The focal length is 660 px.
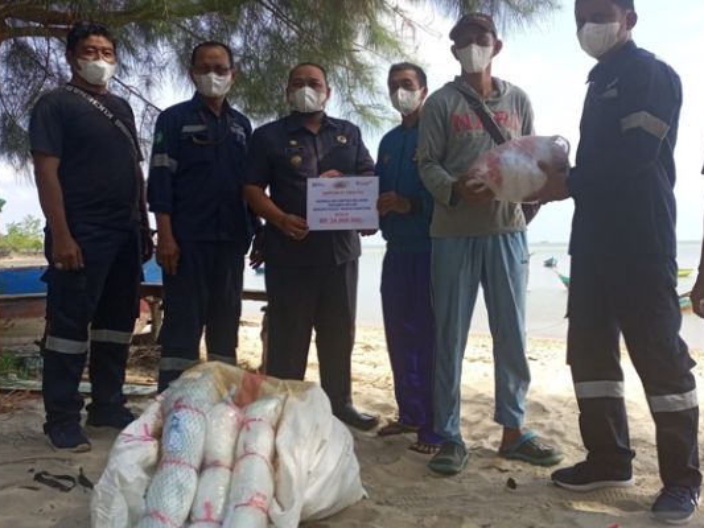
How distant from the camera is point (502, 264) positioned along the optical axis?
2762 mm

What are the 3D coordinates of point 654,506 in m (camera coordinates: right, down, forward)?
(1.05, 0.85, 2.23)

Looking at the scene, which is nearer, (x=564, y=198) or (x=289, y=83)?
(x=564, y=198)

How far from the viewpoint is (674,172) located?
240 centimetres

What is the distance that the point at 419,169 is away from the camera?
9.44 ft

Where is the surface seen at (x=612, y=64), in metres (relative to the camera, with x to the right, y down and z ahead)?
(0.96, -0.74, 2.42)

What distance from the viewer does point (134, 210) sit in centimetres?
311

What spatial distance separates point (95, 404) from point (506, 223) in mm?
2076

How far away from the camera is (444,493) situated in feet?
8.22

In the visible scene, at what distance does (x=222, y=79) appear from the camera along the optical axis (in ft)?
10.4

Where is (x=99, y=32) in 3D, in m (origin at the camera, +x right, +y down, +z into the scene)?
(-1.11, -1.03, 3.06)

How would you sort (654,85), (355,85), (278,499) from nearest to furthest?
(278,499) < (654,85) < (355,85)

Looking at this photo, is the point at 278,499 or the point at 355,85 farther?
the point at 355,85

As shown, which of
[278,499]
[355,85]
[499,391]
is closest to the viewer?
[278,499]

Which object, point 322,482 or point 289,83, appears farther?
point 289,83

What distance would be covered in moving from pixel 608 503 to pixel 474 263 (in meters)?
1.07

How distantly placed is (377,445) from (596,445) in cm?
106

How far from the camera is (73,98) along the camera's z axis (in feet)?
9.86

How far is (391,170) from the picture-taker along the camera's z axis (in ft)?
10.7

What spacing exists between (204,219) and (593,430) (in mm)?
1908

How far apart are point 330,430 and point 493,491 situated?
2.55ft

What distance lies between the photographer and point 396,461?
290 centimetres

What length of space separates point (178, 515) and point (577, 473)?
1.49 meters
